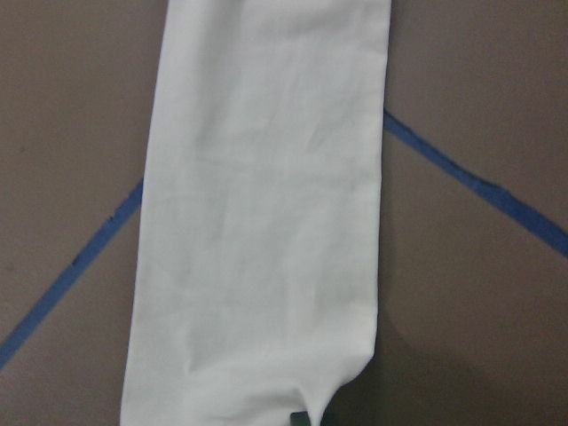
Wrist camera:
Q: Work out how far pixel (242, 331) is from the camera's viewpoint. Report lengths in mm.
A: It's 198mm away.
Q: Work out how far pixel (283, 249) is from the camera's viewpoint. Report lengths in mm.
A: It's 203mm away.
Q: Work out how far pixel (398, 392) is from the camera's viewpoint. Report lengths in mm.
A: It's 184mm away.
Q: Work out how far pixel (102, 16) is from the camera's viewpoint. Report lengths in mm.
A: It's 261mm away.
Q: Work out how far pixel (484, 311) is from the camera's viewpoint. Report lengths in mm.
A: It's 185mm away.
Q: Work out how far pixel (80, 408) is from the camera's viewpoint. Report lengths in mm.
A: It's 209mm away.
